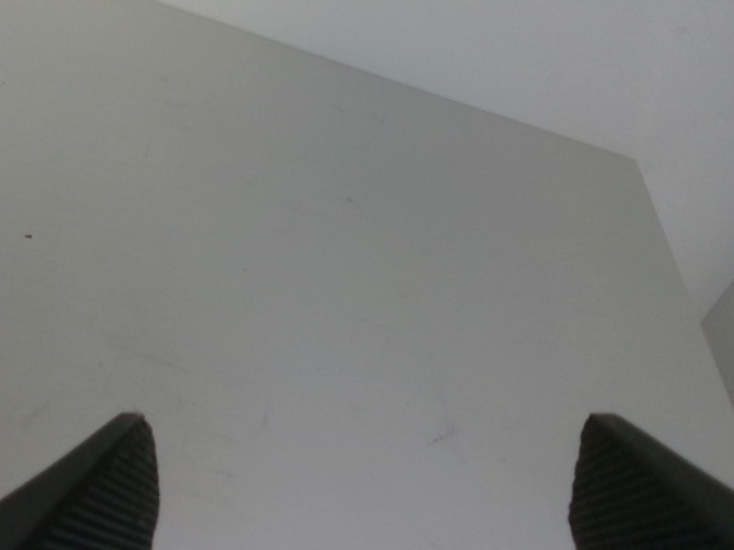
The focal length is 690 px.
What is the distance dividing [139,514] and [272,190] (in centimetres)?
33.2

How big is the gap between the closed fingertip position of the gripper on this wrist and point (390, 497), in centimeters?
16.9

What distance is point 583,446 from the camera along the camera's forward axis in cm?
11.8

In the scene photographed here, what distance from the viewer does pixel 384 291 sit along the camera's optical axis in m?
0.380

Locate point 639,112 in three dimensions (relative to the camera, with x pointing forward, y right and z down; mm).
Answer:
(586, 225, -134)

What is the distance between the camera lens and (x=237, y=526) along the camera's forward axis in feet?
0.811

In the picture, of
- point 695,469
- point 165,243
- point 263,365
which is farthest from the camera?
point 165,243

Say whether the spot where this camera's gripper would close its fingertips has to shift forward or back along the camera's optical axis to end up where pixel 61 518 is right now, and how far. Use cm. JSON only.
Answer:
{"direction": "back", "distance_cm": 3.9}

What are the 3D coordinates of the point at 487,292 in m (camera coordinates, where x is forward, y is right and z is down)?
(0.407, 0.070, 0.010)

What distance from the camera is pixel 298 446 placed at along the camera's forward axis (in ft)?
0.925

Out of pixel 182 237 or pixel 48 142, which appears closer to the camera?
pixel 182 237

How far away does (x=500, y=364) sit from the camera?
361 mm

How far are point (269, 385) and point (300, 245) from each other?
10.9 centimetres

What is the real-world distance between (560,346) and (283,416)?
0.565 feet

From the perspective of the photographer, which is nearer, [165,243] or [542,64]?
[165,243]

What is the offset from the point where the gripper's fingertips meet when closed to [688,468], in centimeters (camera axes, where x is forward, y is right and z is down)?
(-2.0, 4.4, -0.5)

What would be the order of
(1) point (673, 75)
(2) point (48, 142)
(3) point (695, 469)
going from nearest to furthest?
(3) point (695, 469), (2) point (48, 142), (1) point (673, 75)

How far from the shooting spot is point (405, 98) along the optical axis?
592 mm

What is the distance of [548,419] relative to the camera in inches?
13.36

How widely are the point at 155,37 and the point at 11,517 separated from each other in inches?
20.74

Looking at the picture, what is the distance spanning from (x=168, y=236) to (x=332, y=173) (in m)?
0.139

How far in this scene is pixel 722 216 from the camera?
0.624 metres

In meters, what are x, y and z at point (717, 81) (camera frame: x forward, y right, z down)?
(0.560, 0.275, -0.152)

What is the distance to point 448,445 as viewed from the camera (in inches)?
12.10

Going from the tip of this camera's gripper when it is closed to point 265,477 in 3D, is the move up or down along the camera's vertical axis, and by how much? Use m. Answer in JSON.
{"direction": "down", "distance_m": 0.047}

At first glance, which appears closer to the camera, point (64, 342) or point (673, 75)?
point (64, 342)

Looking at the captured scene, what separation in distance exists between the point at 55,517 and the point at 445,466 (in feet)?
0.772
